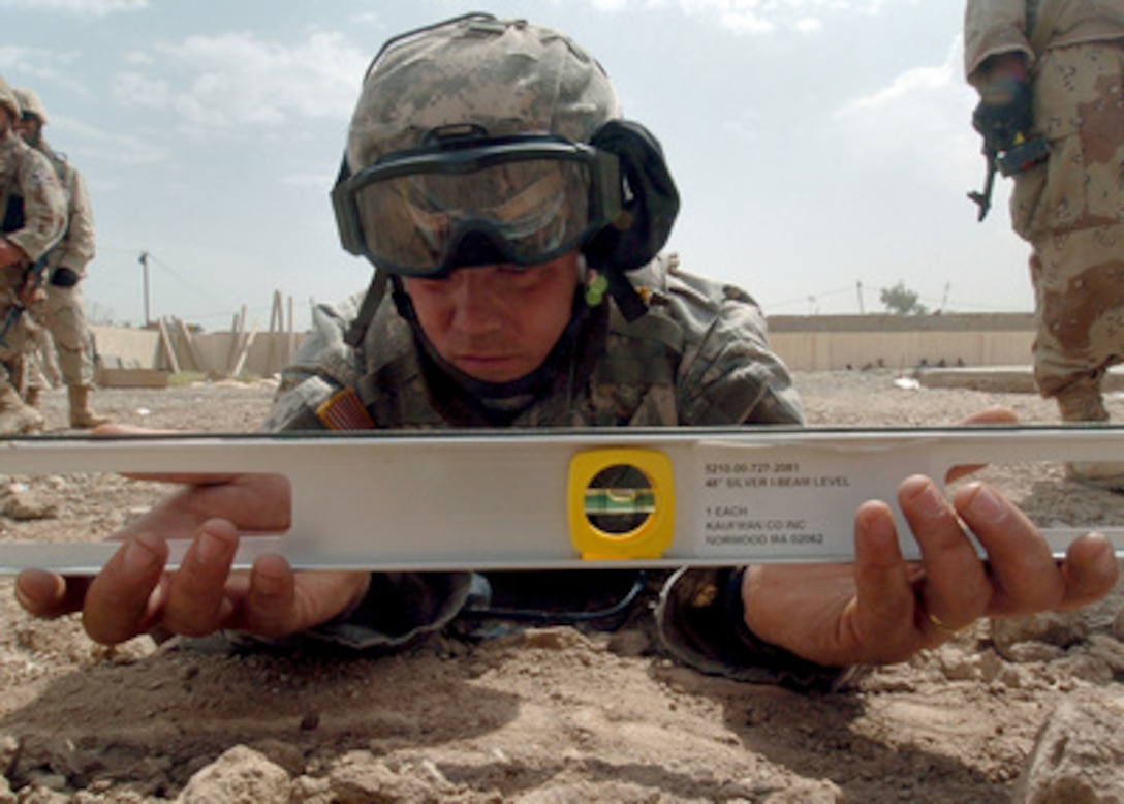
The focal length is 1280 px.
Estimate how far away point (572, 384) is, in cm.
126.0
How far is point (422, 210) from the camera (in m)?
1.15
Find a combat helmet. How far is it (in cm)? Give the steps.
Pixel: (494, 122)
Edge pixels: (362, 91), (676, 192)
Apparent size = √((676 − 362)² + (192 − 91)²) = 330 px
Real size ≈ 30.4 cm
Distance from the camera = focal length × real size / apparent size = 1280 × 30.4 / 330 = 117.9 cm
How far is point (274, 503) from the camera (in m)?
1.07
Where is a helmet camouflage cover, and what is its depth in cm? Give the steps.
Pixel: (477, 87)
Edge pixels: (358, 100), (603, 73)
Apparent size = √((603 − 358)² + (100 − 73)²) = 246 px
Real size ≈ 22.7 cm
Distance from the camera = focal length × real size / apparent size = 1280 × 22.7 / 246 = 118.1 cm
